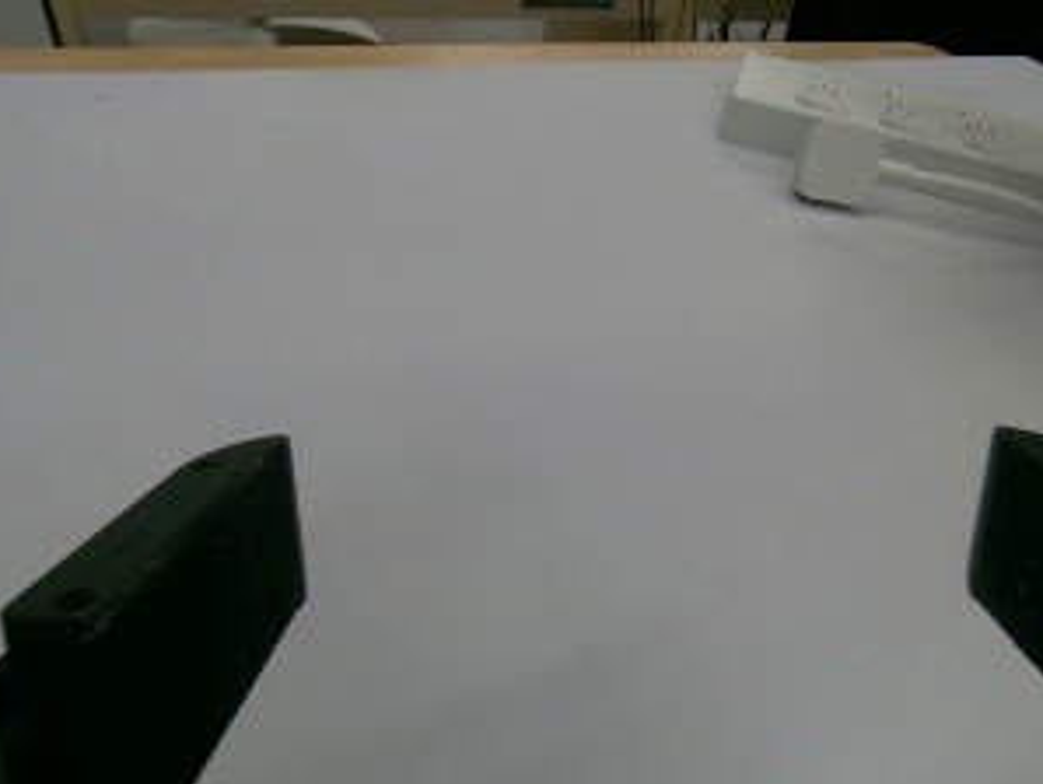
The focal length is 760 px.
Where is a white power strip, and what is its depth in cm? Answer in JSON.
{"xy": [960, 145], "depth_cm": 39.4}
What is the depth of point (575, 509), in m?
0.210
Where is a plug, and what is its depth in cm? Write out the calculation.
Position in the image: (841, 148)
Endpoints: (796, 164), (880, 164)
Size in pixels = 880 − 796 = 84 px
Actual size ≈ 3.9 cm
Distance from the camera = focal length × actual size / size in pixels = 760 × 3.9 / 84 = 35.3 cm
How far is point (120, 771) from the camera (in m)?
0.061
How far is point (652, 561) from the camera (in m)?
0.201
